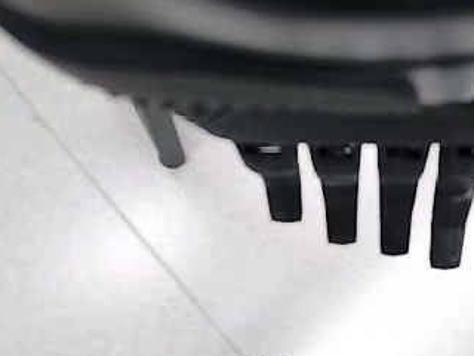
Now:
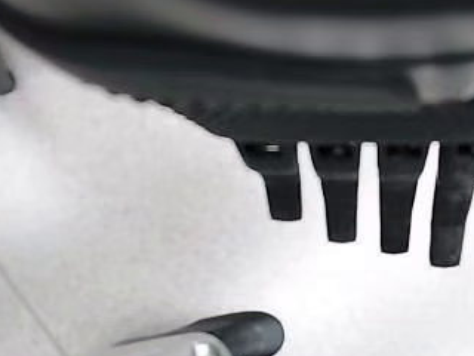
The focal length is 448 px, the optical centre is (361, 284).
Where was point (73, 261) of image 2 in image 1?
[235, 287]
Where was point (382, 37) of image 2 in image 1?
on the gripper
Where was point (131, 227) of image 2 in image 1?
[273, 254]
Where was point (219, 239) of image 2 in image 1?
[341, 254]
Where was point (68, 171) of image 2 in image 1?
[223, 217]
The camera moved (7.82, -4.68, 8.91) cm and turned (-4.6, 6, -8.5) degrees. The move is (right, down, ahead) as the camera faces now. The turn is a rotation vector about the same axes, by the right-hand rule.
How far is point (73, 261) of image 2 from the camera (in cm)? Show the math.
Match in image 1: (235, 287)
Lens distortion: small
Without the rotation = (235, 287) rotated by (4.6, -6, 8.5) degrees = (186, 228)
Disparity in x = 186 - 73 = 113 px
Pixels from centre = 186 - 361 = -175 px
Depth = (focal length * move right - pixels from centre * move ahead) / disparity = (448 * 7.82 - (-175) * 8.91) / 113 = (3503.36 - (-1559.25)) / 113 = 5062.61 / 113 = 44.8 cm
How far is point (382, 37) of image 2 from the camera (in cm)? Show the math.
Match in image 1: it moves with the camera, so can't triangulate
Estimated depth ~ 5.2 cm
